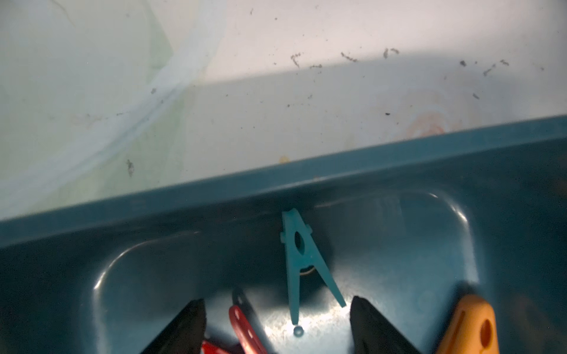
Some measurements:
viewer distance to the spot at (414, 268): 0.113 meters
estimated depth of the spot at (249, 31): 0.108 meters
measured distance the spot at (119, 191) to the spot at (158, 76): 0.061 meters
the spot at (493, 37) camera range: 0.116 meters
